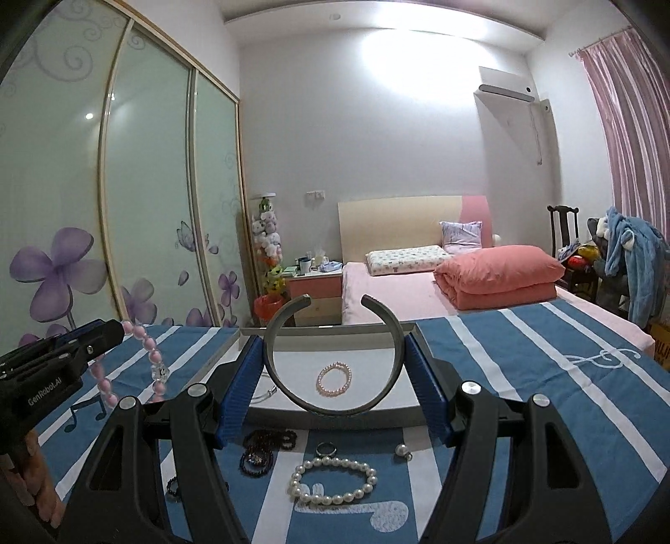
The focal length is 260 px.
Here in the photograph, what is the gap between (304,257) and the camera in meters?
2.411

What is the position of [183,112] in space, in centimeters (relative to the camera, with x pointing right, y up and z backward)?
(-102.6, 108.1, -128.3)

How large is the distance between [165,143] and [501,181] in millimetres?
2891

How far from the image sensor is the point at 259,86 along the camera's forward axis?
2074 mm

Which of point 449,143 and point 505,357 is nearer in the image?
point 505,357

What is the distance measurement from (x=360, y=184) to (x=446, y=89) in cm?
142.6

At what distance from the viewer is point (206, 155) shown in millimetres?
1626

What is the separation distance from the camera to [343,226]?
7.483 ft

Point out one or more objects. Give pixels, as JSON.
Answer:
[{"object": "tray", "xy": [418, 334]}]

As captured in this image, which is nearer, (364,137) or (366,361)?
(366,361)

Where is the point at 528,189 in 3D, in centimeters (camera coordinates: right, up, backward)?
(210.0, 89.4, -212.3)

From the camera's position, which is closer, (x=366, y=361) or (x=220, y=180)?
(x=366, y=361)

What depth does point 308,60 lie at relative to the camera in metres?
1.986

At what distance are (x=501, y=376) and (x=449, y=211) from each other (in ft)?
7.173

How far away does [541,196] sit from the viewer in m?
2.118

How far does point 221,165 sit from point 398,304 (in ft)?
5.727

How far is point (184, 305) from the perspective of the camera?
4.454 feet

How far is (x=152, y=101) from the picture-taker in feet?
3.087
